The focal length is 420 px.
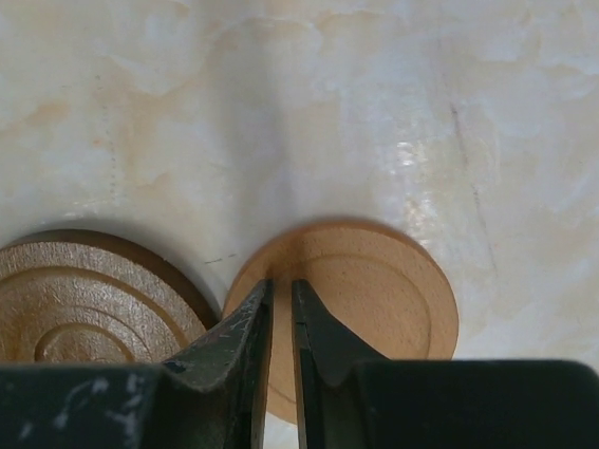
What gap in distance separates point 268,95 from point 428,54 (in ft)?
0.173

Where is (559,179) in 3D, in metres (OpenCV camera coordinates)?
(0.090, -0.016, 0.145)

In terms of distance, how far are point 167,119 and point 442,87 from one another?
9.2 cm

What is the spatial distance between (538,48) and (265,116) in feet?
0.294

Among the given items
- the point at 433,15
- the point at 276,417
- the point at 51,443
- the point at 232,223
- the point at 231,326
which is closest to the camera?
the point at 51,443

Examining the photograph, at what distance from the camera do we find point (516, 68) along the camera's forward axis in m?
0.134

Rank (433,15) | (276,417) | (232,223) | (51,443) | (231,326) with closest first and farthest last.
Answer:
(51,443) < (231,326) < (433,15) < (232,223) < (276,417)

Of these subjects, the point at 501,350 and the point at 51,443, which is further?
the point at 501,350

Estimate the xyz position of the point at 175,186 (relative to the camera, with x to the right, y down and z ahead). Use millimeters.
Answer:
(-44, -13, 146)

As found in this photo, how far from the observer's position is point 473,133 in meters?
0.140

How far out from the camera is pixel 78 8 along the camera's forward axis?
0.420 feet

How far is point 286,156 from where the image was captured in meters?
0.143

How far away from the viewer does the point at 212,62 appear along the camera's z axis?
13.3 cm

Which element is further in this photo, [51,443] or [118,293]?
[118,293]

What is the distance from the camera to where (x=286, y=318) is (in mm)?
157

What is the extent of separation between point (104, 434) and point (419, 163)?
0.132m

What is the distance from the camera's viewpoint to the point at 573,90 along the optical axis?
0.136 meters

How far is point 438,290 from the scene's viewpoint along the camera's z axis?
15.2 cm

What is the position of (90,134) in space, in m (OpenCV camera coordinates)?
(-0.072, -0.031, 0.140)

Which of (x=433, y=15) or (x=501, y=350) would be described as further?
(x=501, y=350)

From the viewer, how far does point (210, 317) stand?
157 millimetres

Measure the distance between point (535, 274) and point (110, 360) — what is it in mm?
167

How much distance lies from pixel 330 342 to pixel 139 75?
10.6 cm
